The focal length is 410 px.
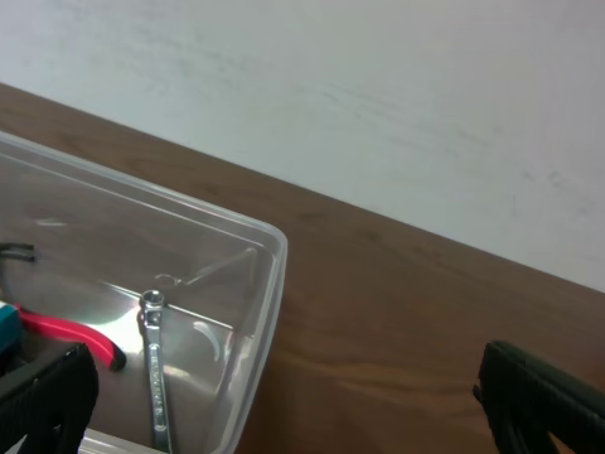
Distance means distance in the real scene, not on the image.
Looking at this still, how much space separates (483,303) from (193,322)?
35.5cm

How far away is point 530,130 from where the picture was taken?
21.59 inches

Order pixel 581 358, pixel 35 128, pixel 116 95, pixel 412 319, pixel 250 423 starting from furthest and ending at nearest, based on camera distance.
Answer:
pixel 116 95, pixel 35 128, pixel 581 358, pixel 412 319, pixel 250 423

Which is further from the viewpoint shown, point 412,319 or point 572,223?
point 572,223

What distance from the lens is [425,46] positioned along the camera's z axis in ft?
1.678

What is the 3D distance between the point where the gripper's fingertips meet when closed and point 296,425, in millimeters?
212

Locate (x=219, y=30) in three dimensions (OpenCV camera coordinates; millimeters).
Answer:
(-108, -256, 525)

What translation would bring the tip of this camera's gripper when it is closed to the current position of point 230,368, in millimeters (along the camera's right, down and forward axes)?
(-48, 71, 206)

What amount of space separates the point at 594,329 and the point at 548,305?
0.057 metres

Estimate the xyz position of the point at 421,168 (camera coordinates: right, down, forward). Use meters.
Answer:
(0.167, -0.083, 0.587)

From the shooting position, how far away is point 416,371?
0.366 m

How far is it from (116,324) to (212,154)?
1.179ft

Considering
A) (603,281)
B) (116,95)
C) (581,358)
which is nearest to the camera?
(581,358)

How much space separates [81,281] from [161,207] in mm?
101

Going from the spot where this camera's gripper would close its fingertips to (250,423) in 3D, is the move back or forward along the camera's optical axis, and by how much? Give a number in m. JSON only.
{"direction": "forward", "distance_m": 0.175}

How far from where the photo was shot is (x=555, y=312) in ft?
1.800

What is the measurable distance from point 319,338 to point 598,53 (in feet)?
1.557

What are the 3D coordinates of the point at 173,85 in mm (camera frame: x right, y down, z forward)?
(-183, -200, 566)

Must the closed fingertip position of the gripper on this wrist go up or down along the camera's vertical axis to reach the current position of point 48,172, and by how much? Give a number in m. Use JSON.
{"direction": "up", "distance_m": 0.074}

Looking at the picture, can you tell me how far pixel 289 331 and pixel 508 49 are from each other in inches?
16.92

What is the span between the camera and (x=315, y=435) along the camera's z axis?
10.98 inches

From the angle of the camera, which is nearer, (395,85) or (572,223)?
(395,85)

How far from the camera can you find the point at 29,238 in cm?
31.5

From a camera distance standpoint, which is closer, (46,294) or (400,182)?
(46,294)

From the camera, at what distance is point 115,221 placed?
0.993ft

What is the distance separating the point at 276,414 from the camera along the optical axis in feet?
0.927

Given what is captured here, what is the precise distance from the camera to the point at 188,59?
0.547m
